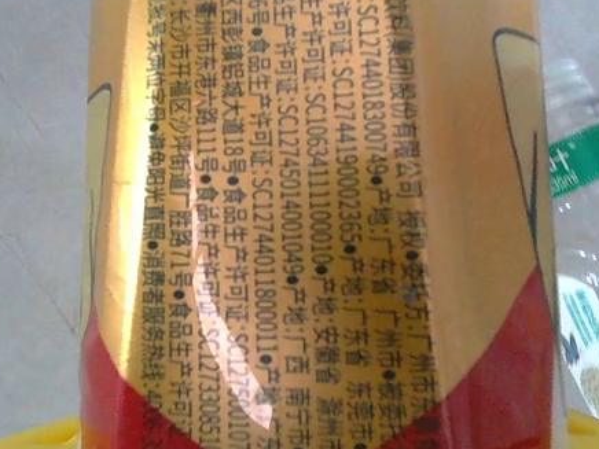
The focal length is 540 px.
1. is pixel (69,401) more distant from the lens than pixel (487,128)
Yes or no?
Yes
2. Estimate the distance from the camera to pixel (465,166). (in cm) Digits only.
6.0
3. Looking at this photo, is pixel (460,118) or pixel (569,105) farther from where the picture was taken?
pixel (569,105)
4. What distance separates pixel (382,13) from the camera? (in cm) Digits only.
6.1
